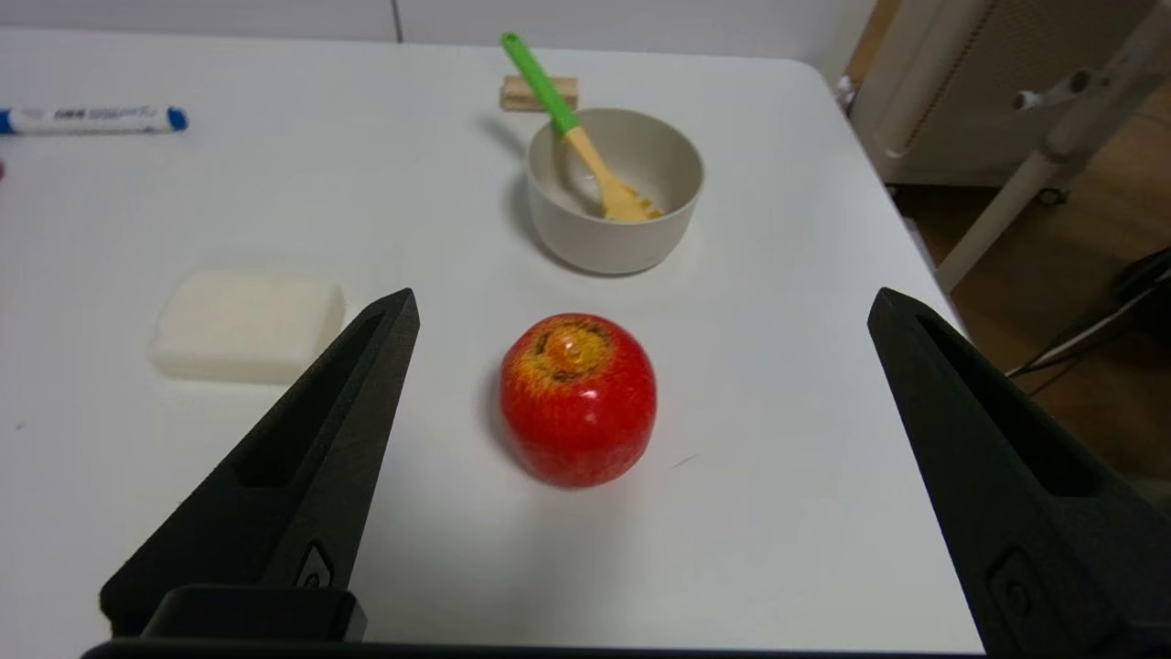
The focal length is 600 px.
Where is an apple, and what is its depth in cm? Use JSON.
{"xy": [577, 397], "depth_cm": 25.6}
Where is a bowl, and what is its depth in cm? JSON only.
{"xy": [610, 247], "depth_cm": 36.1}
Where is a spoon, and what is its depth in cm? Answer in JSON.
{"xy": [575, 137], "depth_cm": 39.2}
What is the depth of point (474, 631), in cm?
25.7
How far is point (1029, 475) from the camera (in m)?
0.079
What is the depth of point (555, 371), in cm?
26.2
